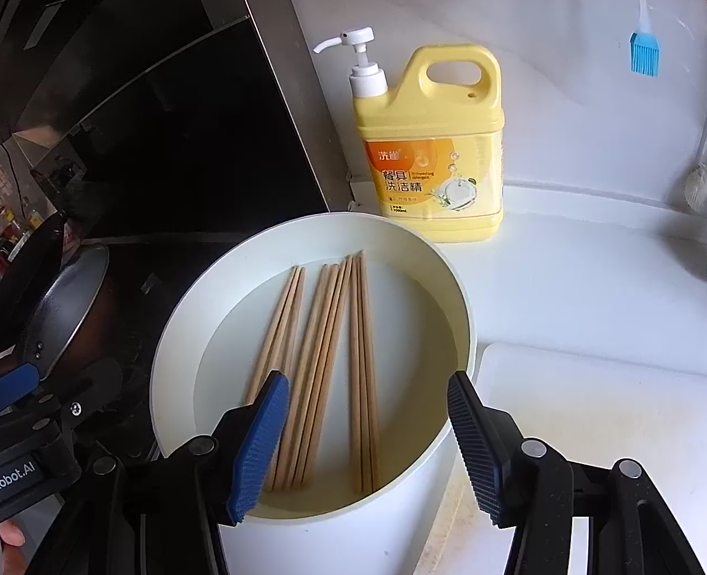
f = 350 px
**Question:** So which is further, pixel (523,326) or pixel (154,139)?
**Answer:** Pixel (154,139).

**Question:** Which is nearer to the camera, would you say: pixel (585,83) or pixel (297,191)?
**Answer:** Pixel (585,83).

**Question:** Is pixel (167,190) set back farther from the camera than pixel (453,248)? (yes/no)
**Answer:** Yes.

**Question:** What distance separates pixel (237,555) from the camera? Round it.
**Answer:** 22 cm.

**Question:** Roughly how far is pixel (297,191) from pixel (585,83) in the actual scene? Round it.
**Answer:** 35 cm.

**Question:** In three-dimensional space, how far apart are pixel (167,190) and pixel (523,326)? Round it.
**Answer:** 53 cm.

**Question:** how far between pixel (237,555) and pixel (453,248)
Round it.
**Answer:** 39 cm.

